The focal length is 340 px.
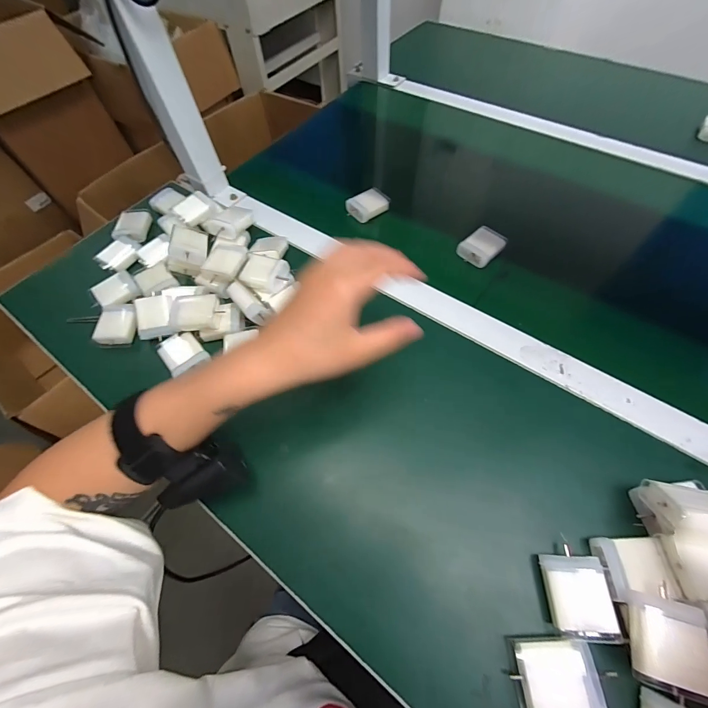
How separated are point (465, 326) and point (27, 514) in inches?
15.76

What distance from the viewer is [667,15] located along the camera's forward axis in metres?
1.128

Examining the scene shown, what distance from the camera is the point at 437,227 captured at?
1.825 meters

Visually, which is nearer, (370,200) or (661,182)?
(370,200)

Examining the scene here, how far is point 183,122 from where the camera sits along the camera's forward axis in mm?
439

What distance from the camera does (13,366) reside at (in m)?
1.051

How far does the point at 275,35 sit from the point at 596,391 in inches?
76.29

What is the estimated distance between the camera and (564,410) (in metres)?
0.346

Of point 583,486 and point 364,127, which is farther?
point 364,127

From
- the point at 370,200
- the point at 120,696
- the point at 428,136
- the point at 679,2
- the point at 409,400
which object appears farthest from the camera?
the point at 428,136

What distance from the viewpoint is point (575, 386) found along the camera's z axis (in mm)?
347

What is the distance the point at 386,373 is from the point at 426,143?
167.6cm

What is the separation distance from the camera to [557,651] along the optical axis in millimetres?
234

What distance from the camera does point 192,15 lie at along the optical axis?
1.392 m

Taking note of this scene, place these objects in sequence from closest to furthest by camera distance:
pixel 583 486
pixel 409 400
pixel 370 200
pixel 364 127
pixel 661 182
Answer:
pixel 583 486 → pixel 409 400 → pixel 370 200 → pixel 364 127 → pixel 661 182

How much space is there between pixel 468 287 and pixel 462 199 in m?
0.436

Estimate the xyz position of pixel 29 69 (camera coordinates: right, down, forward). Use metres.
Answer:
(-1.127, -0.990, 1.169)

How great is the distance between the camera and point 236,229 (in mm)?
441

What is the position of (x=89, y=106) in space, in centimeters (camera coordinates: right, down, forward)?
(-106.8, -100.0, 135.7)

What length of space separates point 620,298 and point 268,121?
1352 mm

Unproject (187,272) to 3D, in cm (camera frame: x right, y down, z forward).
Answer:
(-21.4, -10.4, 43.1)

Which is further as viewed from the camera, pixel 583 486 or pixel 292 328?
pixel 583 486

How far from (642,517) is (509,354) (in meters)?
0.175
